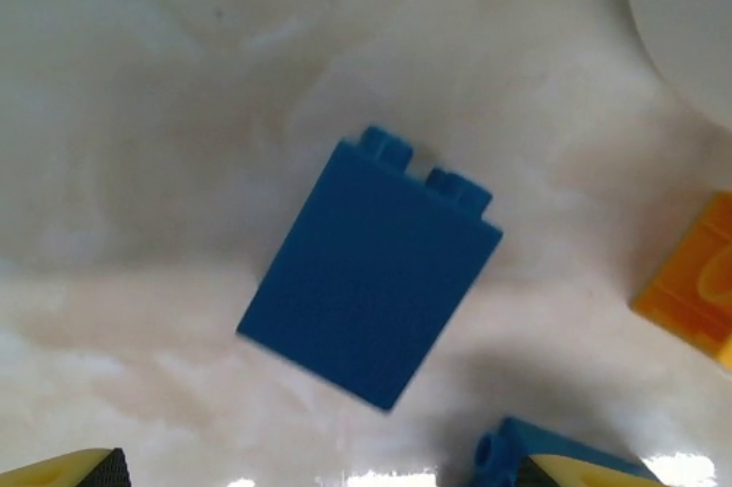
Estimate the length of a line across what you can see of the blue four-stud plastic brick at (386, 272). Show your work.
Real span ≈ 3.1 cm
Edges: (295, 222), (454, 310)
Apparent span = √((454 - 295)² + (310 - 222)²) = 182 px
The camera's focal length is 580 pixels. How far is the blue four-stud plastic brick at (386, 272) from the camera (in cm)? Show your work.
Depth = focal length × real span / apparent span = 580 × 3.1 / 182 = 9.9 cm
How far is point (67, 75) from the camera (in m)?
0.124
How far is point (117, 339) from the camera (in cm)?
13.6
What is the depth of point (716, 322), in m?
0.104
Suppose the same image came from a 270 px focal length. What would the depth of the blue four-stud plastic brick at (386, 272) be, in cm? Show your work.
Depth = focal length × real span / apparent span = 270 × 3.1 / 182 = 4.6 cm
